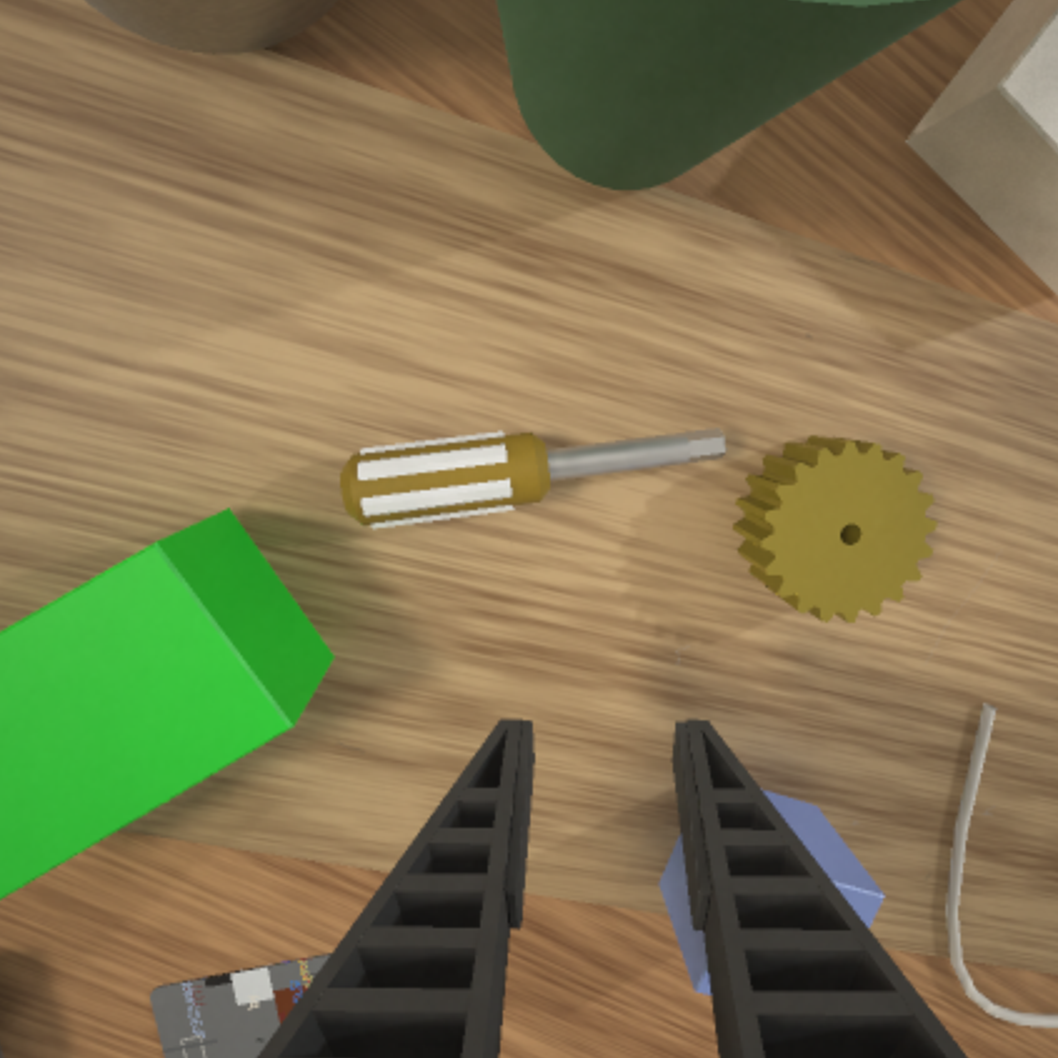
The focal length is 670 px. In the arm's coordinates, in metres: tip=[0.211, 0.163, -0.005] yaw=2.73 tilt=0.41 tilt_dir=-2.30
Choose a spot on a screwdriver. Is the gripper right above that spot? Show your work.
Screwdriver: at (493, 471)
Spot straight below the gripper: (571, 634)
Gap right in the picture ≈ -0.021 m
Gap up in the picture ≈ 0.050 m
Picture right, in the arm's axes = (cos(yaw), sin(yaw)) = (cos(2.73), sin(2.73)) = (-0.916, 0.400)
Picture up, in the arm's axes = (-sin(yaw), cos(yaw)) = (-0.400, -0.916)
Move = gap right × picture right + gap up × picture up = -0.021 × (-0.916, 0.400) + 0.050 × (-0.400, -0.916) = (-0.001, -0.054) m
Target = tip + move = (0.211, 0.163) + (-0.001, -0.054) = (0.210, 0.109) m
Distance to move = √((-0.001)² + (-0.054)²) = 0.054 m
Lined up (within 0.02 m)? 0.054 ≥ 0.02, so no
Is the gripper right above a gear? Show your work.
Gear: at (816, 518)
Spot straight below the gripper: (571, 634)
Gap right in the picture ≈ 0.061 m
Gap up in the picture ≈ 0.036 m
Picture right, in the arm's axes = (cos(yaw), sin(yaw)) = (cos(2.73), sin(2.73)) = (-0.916, 0.400)
Picture up, in the arm's axes = (-sin(yaw), cos(yaw)) = (-0.400, -0.916)
Move = gap right × picture right + gap up × picture up = 0.061 × (-0.916, 0.400) + 0.036 × (-0.400, -0.916) = (-0.070, -0.009) m
Target = tip + move = (0.211, 0.163) + (-0.070, -0.009) = (0.141, 0.154) m
Distance to move = √((-0.070)² + (-0.009)²) = 0.071 m
Lined up (within 0.02 m)? 0.071 ≥ 0.02, so no
